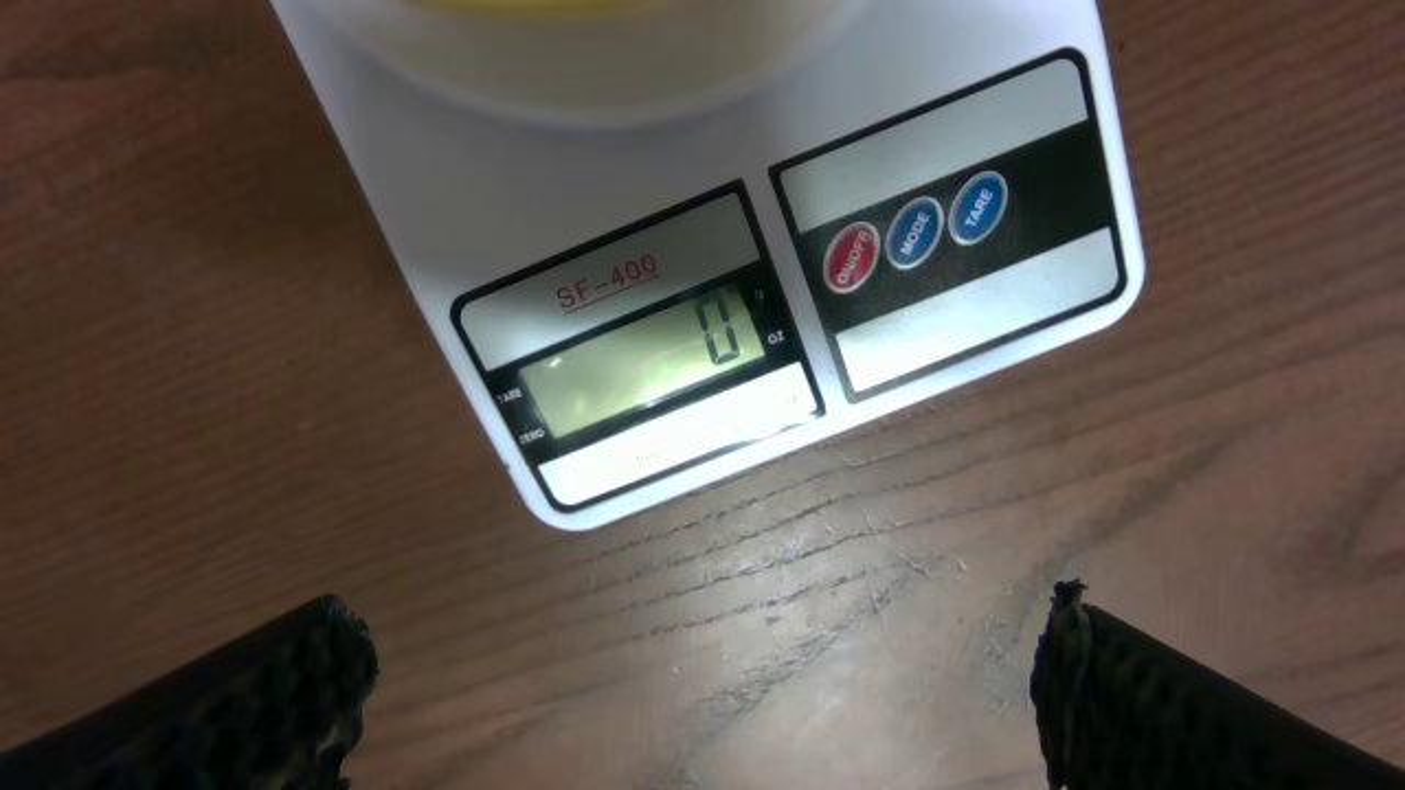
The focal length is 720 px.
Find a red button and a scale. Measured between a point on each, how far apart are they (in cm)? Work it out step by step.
Red button: pixel (850, 255), depth: about 15.3 cm
Scale: pixel (725, 262), depth: about 15.2 cm
Difference across the image: about 2.7 cm
Depth difference = 15.3 - 15.2 = 0.1 cm
Total distance = sqrt(difference across the image^2 + depth difference^2) = sqrt(2.7^2 + 0.1^2) = 2.7 cm
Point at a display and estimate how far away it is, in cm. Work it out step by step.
Location: (694, 341)
Opposite edges: (538, 405), (752, 319)
Apparent size = sqrt((752 - 538)^2 + (405 - 319)^2) = 231 px
Actual size: about 5.1 cm
Depth = focal length * actual size / apparent size = 720 * 5.1 / 231 = 15.9 cm
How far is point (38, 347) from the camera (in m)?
0.173
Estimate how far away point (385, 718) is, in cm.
19.7
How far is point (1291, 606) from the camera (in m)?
0.195
